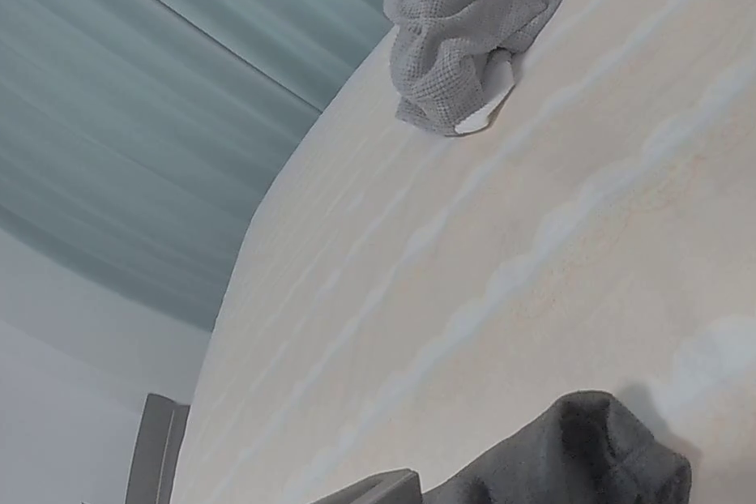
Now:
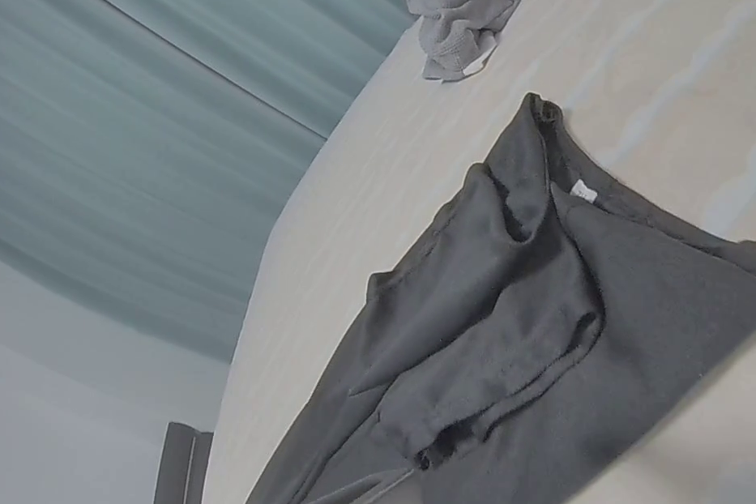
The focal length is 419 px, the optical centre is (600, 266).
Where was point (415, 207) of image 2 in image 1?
[366, 394]
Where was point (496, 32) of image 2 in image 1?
[515, 57]
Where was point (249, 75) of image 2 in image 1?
[238, 35]
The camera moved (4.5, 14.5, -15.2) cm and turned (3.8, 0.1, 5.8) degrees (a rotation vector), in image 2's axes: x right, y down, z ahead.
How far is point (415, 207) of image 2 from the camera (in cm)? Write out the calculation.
Same point in image 1: (366, 394)
Lens distortion: too large to triangulate
Estimated depth ≈ 34.8 cm
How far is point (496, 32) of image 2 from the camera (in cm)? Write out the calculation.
Same point in image 1: (515, 57)
Lens distortion: too large to triangulate
Estimated depth ≈ 43.8 cm
